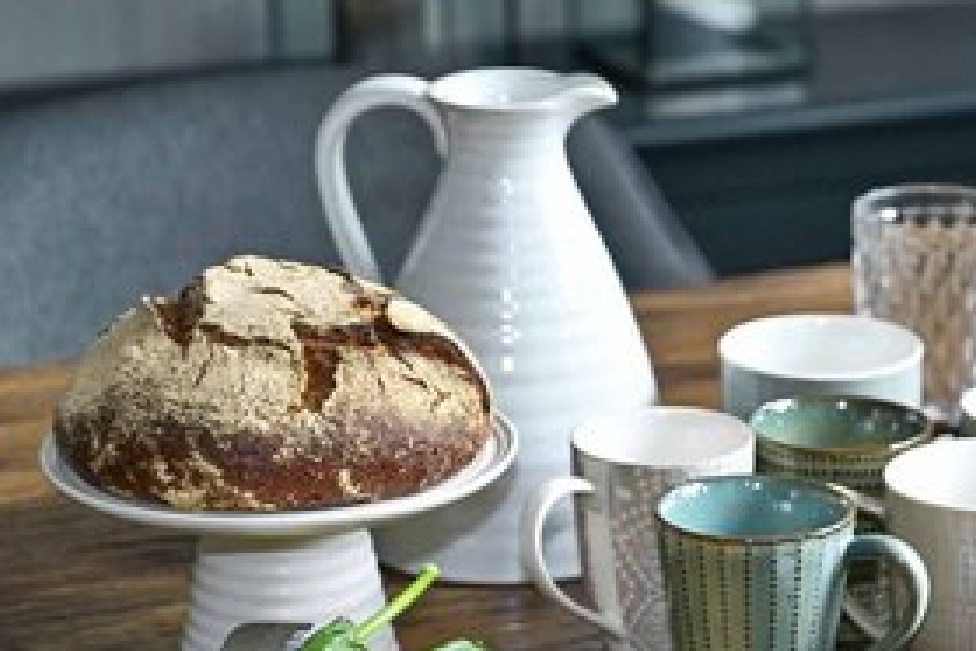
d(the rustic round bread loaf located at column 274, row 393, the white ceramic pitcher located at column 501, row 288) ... 0.7 feet.
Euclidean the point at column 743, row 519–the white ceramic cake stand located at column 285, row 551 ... 0.7 feet.
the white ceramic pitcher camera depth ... 7.6 feet.
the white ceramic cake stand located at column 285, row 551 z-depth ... 7.2 feet.
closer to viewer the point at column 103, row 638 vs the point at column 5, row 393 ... The point at column 103, row 638.
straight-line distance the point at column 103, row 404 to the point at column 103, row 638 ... 0.6 feet.
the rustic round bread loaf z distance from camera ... 7.0 feet.
